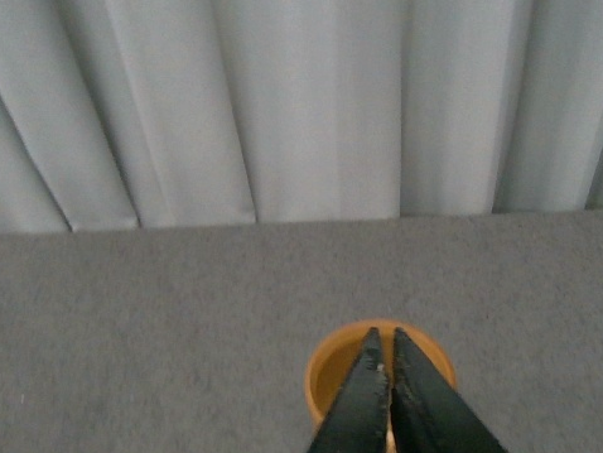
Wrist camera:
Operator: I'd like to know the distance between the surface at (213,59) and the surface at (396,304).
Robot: Looks like 28.6 centimetres.
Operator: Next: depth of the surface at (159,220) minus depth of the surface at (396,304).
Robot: Around 13.3 centimetres deeper.
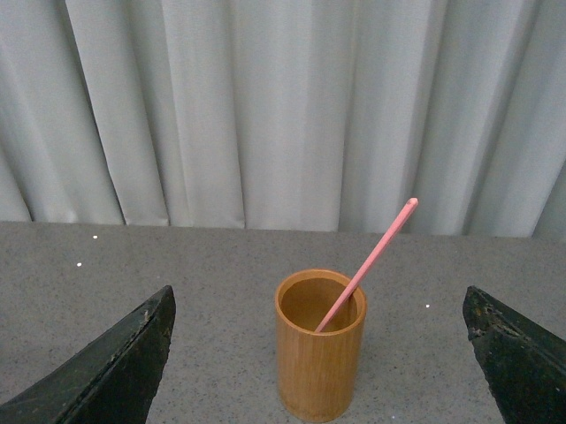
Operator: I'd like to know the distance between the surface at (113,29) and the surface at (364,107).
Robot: Looks like 37.6 centimetres.
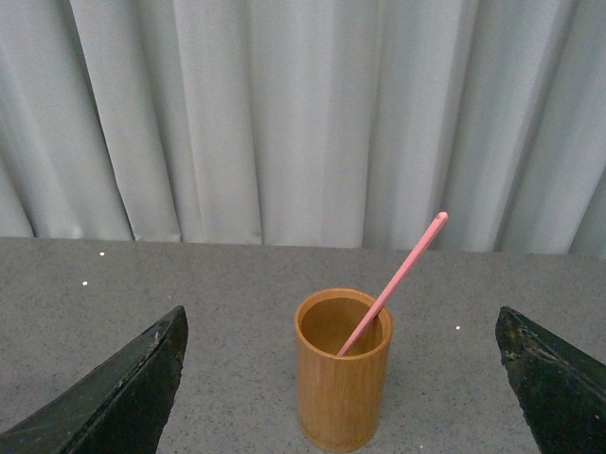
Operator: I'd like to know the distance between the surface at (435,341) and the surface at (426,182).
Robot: Looks like 24.9 centimetres.
